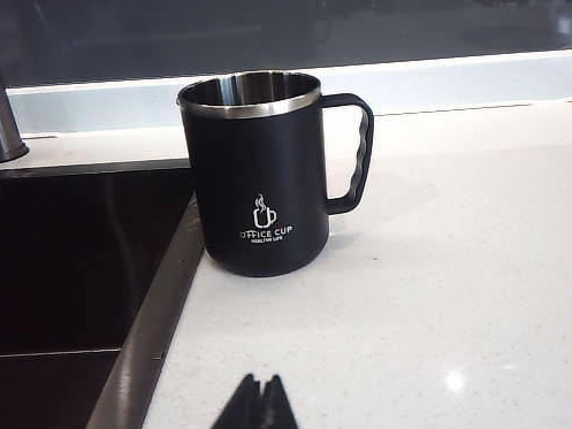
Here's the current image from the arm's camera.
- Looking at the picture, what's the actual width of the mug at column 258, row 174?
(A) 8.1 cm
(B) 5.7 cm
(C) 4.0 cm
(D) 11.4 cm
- (D)
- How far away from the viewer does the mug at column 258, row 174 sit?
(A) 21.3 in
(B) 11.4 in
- (B)
